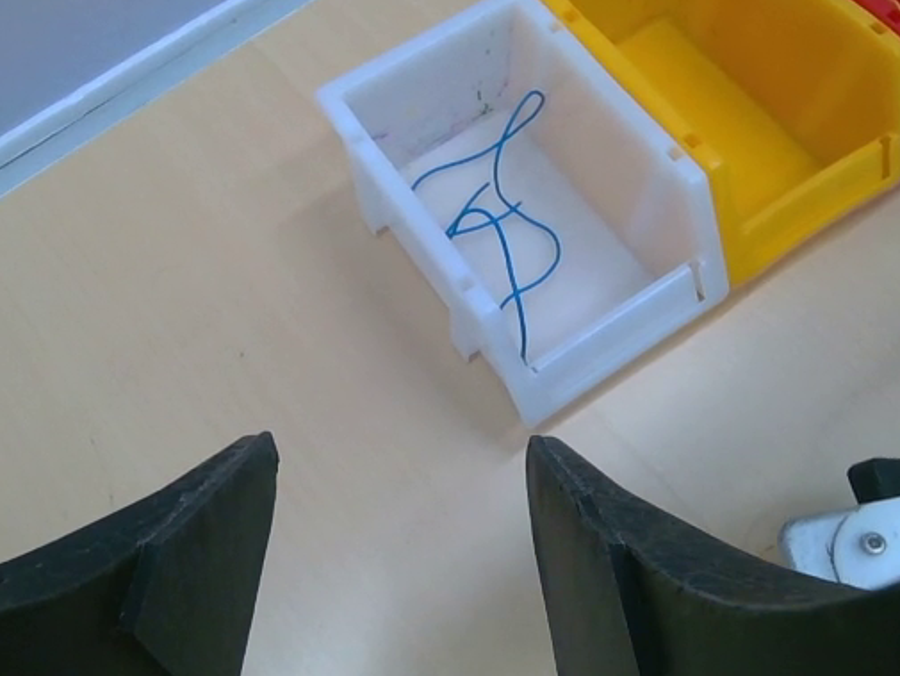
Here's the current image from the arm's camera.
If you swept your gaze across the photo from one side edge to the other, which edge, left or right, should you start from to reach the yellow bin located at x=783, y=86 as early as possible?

Right

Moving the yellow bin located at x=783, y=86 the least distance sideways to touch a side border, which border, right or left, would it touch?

Right

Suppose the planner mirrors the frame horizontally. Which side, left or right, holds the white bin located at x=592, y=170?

Left

